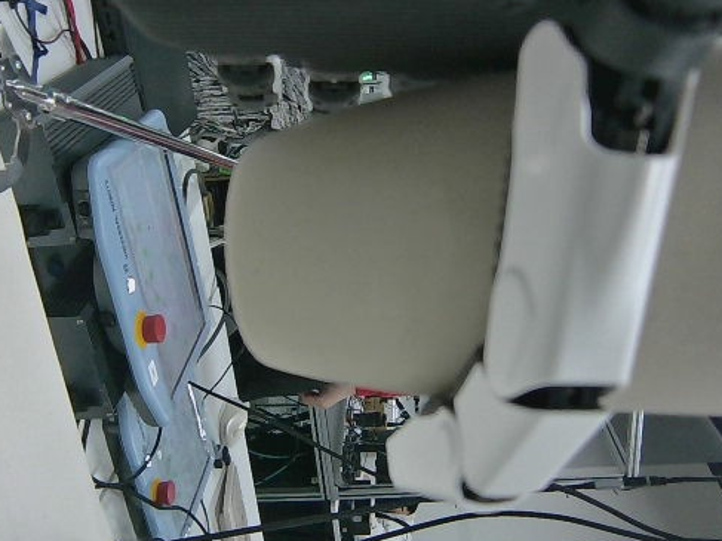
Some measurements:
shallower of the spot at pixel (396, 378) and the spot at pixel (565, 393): the spot at pixel (565, 393)
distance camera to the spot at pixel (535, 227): 8.5 centimetres
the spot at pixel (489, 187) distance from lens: 10.0 centimetres
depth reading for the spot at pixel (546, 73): 7.9 centimetres
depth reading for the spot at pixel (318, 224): 10.9 centimetres
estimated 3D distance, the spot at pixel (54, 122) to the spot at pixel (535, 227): 59.8 centimetres
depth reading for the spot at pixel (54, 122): 59.1 centimetres
